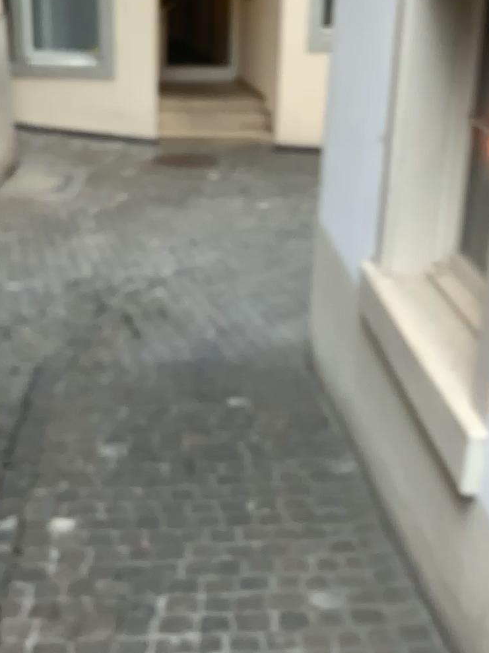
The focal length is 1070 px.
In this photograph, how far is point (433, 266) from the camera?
138 inches

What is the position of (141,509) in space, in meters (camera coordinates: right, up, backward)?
(-0.35, -0.61, -3.60)

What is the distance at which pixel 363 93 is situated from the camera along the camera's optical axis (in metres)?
4.17

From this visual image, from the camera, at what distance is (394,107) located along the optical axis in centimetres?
361

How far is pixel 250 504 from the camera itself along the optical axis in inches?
143

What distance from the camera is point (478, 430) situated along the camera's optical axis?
2.56 m

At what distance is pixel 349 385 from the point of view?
4258mm

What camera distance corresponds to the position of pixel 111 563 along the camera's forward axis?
323 centimetres

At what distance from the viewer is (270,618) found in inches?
115

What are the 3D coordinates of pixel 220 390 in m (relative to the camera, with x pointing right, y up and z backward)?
(-0.10, -0.28, -4.73)

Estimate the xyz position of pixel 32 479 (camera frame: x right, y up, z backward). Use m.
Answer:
(-0.75, -0.54, -3.81)

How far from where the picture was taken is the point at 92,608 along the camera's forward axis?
9.76 feet
